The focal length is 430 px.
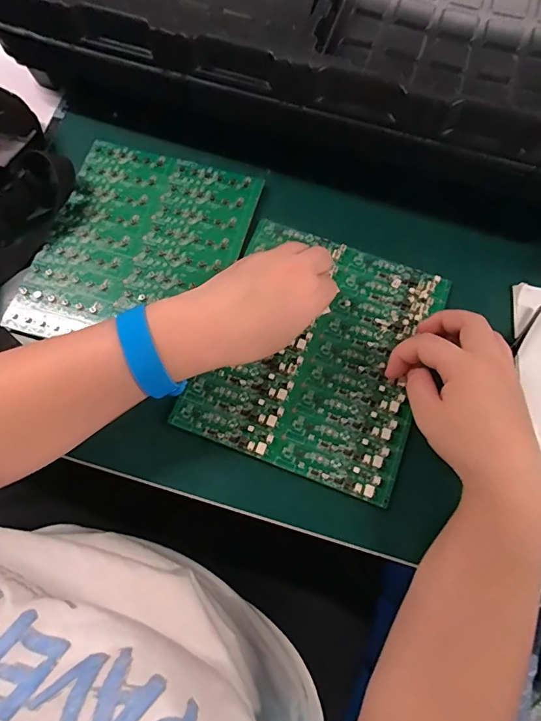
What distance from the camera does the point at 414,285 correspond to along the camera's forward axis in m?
0.371

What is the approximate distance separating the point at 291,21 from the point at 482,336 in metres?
0.307

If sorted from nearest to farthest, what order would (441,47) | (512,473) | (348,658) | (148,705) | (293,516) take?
(148,705) → (512,473) → (293,516) → (441,47) → (348,658)

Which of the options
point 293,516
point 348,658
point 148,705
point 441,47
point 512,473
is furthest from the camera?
point 348,658

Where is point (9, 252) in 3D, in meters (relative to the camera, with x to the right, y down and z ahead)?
(-0.228, -0.094, 0.379)

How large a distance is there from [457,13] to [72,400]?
449mm

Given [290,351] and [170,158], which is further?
[170,158]

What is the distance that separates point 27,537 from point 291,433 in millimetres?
189

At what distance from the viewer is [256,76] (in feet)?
1.118

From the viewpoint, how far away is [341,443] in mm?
331

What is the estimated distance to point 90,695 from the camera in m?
0.202

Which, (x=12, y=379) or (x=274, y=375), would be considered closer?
(x=12, y=379)

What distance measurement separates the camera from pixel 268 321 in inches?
11.23

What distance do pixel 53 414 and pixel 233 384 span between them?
0.426ft

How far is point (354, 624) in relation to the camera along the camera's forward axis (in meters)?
0.452

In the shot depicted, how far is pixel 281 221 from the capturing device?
39.2 centimetres

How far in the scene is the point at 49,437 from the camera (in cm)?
27.6

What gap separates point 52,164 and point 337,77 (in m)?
0.247

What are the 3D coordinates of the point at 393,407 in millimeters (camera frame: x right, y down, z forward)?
(95, 36, 334)

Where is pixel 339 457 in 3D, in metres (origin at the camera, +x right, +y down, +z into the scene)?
(0.052, 0.074, 0.328)

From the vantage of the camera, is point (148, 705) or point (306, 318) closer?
point (148, 705)

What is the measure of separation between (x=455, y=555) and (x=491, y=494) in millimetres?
48

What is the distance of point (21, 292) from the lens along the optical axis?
0.366 m
